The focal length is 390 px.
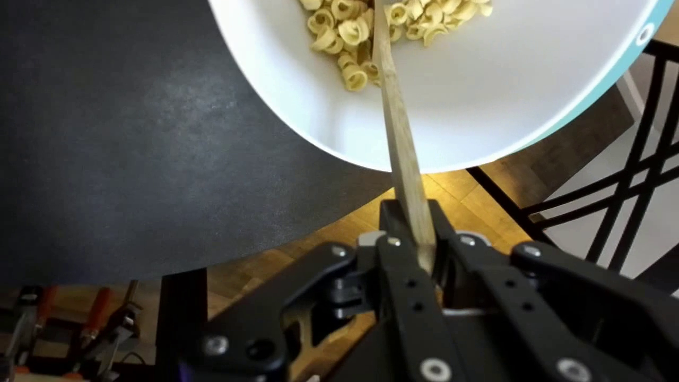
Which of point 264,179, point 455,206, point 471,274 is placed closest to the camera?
point 471,274

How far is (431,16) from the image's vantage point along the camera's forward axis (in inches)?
10.88

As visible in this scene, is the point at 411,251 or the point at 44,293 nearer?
the point at 411,251

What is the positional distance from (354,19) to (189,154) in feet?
0.764

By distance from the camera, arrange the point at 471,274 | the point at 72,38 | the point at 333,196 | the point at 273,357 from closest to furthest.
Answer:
the point at 273,357
the point at 471,274
the point at 72,38
the point at 333,196

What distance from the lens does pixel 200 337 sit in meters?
0.087

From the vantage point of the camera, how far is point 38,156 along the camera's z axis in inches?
14.55

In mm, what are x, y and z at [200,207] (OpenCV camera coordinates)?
(-164, 17, 451)

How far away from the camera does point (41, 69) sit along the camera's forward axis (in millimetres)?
332

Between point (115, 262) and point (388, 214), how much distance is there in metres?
0.424

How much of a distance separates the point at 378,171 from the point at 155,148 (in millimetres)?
258

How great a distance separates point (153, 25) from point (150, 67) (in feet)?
0.120

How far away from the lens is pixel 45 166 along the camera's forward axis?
1.235 ft

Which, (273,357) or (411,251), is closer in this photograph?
(273,357)

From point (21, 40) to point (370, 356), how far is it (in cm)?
38.9

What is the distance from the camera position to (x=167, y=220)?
44.8 centimetres

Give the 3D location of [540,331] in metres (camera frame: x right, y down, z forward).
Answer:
(0.042, 0.029, 0.082)

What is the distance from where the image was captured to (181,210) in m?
0.447

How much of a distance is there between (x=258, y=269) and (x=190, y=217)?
3.999 ft

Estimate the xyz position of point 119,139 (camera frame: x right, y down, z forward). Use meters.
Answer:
(-0.219, -0.051, 0.383)

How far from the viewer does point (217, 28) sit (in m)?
0.353

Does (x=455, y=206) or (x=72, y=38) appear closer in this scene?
(x=72, y=38)

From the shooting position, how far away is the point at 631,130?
5.627 feet
